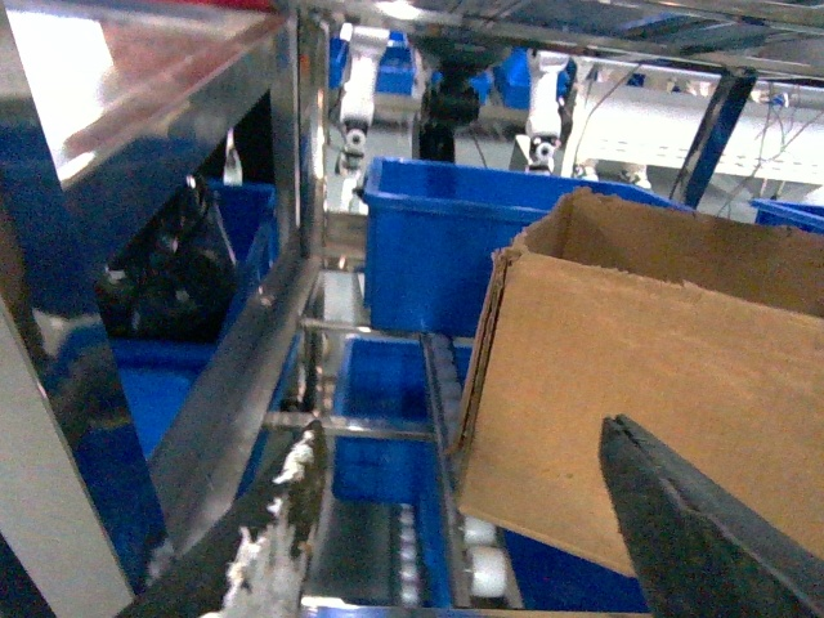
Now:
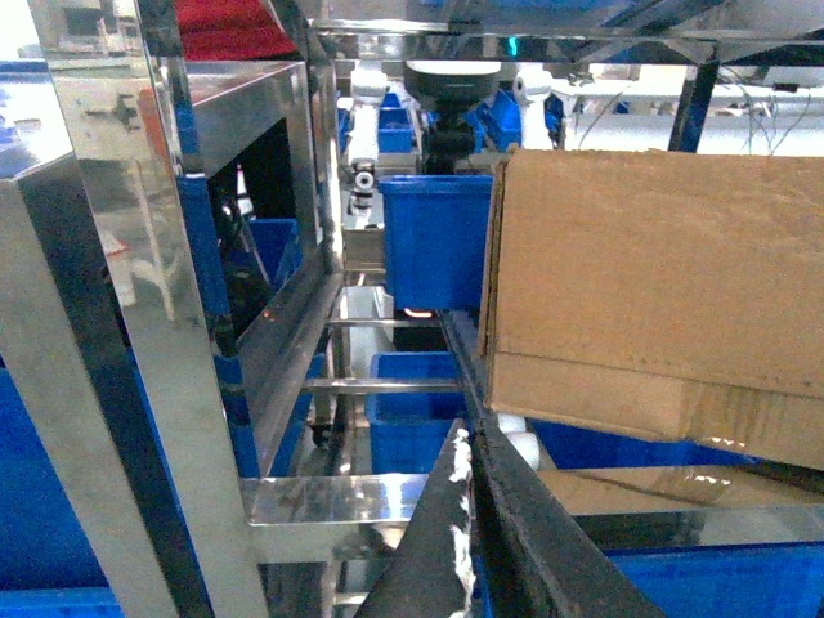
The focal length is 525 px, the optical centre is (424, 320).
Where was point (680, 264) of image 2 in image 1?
[695, 413]
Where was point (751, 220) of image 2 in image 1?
[787, 384]
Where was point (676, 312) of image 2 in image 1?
hidden
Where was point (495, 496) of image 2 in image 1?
on the gripper
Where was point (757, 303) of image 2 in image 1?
[775, 470]
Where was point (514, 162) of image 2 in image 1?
[520, 267]
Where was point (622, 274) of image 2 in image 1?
[626, 411]
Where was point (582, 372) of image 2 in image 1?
[564, 496]
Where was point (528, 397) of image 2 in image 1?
[501, 506]
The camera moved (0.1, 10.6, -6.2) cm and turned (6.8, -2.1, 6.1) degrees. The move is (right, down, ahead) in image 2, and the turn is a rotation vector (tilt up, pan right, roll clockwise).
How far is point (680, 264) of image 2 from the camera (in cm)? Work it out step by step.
In image 1: (695, 413)
Lens distortion: small
Without the rotation = (695, 413) rotated by (-6.8, 2.1, -6.1) degrees = (739, 449)
Shift in y = 449 − 264 = 185 px
Pixels from centre = 449 − 320 = 129 px
Depth = (focal length × move down − pixels from centre × move ahead) ÷ shift = (525 × 10.6 − 129 × (-6.2)) ÷ 185 = (5565 − (-799.8)) ÷ 185 = 6364.8 ÷ 185 = 34.4 cm
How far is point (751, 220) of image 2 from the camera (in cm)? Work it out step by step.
In image 1: (787, 384)
Lens distortion: small
Without the rotation = (787, 384) rotated by (-6.8, 2.1, -6.1) degrees = (831, 409)
Shift in y = 409 − 220 = 189 px
Pixels from centre = 409 − 320 = 89 px
Depth = (focal length × move down − pixels from centre × move ahead) ÷ shift = (525 × 10.6 − 89 × (-6.2)) ÷ 189 = (5565 − (-551.8)) ÷ 189 = 6116.8 ÷ 189 = 32.4 cm
